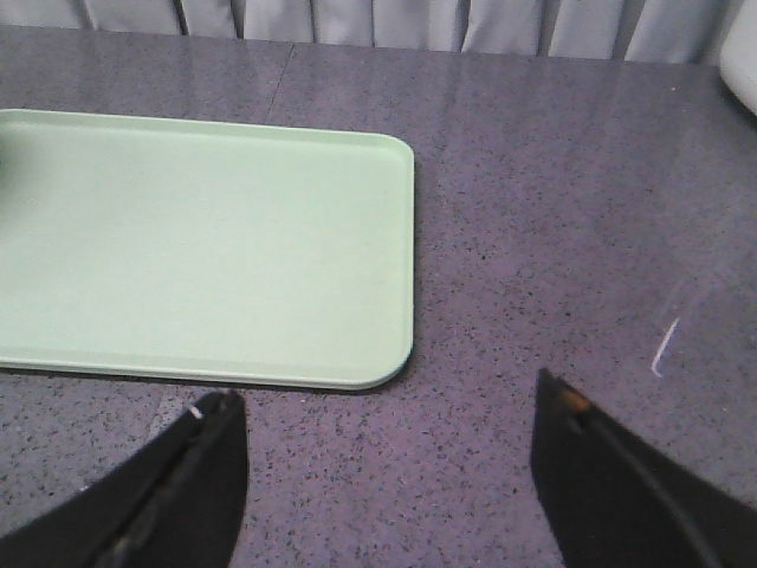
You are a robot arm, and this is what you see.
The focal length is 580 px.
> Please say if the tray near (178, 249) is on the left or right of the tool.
Left.
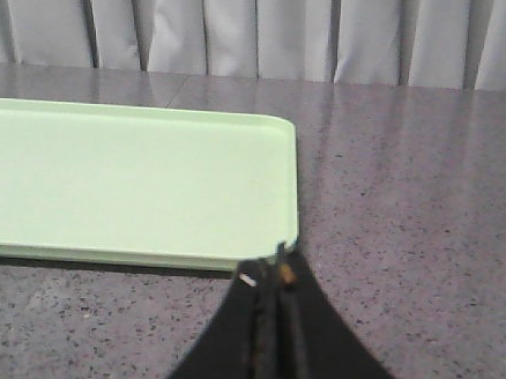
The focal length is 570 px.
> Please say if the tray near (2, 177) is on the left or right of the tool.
Left.
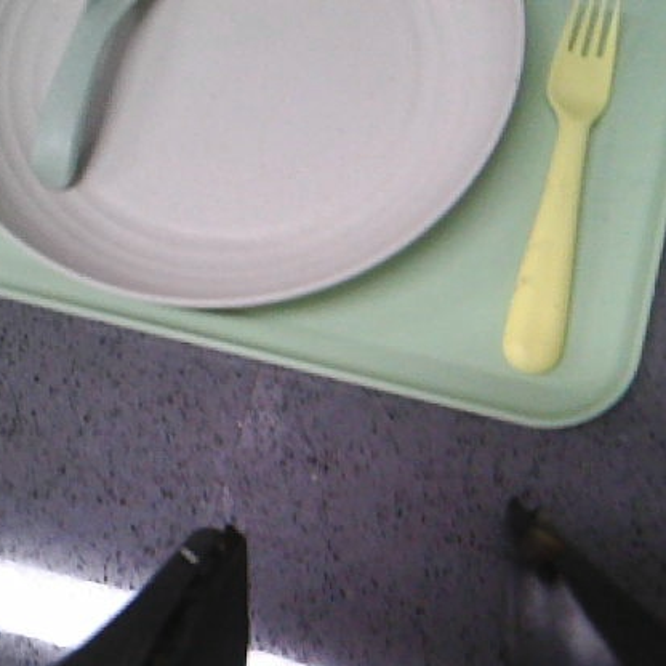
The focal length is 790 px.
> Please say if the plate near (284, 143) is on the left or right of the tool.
Left.
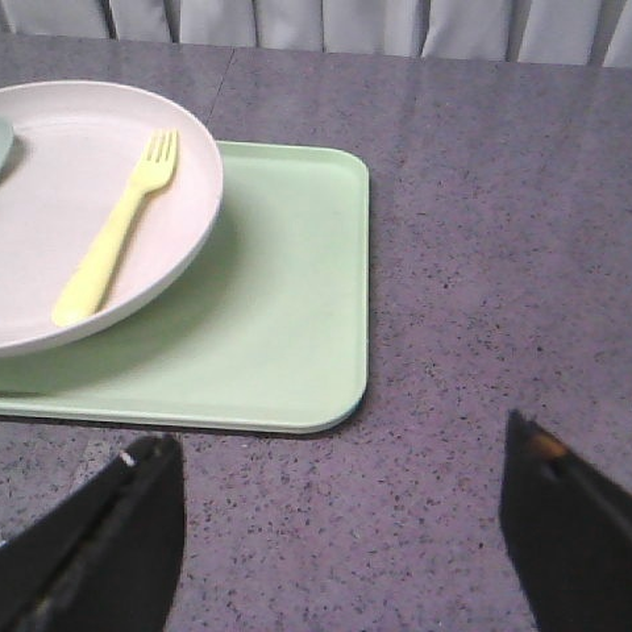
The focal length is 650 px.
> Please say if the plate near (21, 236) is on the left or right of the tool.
Left.
